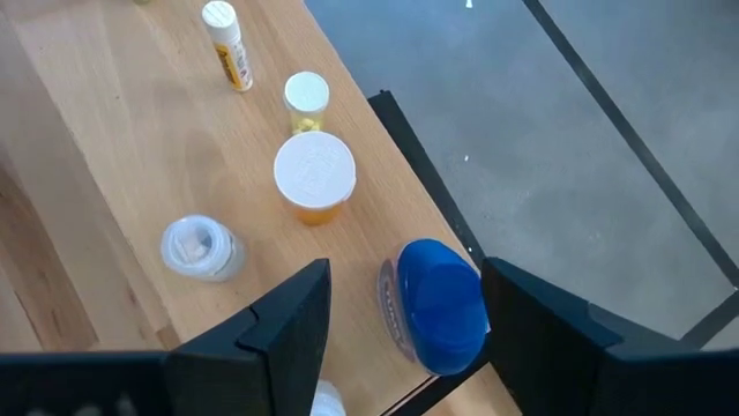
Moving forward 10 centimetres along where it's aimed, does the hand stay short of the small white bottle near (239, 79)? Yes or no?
yes
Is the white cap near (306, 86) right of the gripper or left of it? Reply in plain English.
With respect to the fingers, the white cap near (306, 86) is located on the left.
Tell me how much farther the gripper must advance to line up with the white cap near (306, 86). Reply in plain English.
The white cap near (306, 86) lies ahead of the gripper tips, along the gripper axis, by 5.5 inches.
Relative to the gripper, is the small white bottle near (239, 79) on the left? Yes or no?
yes
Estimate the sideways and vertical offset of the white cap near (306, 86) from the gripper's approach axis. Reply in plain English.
Aligning the claw with the white cap near (306, 86) in the end effector's frame takes 2.1 inches left and 1.8 inches up.
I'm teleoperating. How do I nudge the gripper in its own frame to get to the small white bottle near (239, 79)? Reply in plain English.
The TCP reaches the small white bottle near (239, 79) after a tool-frame translation of 4.3 inches left, 1.9 inches up and 7.3 inches forward.
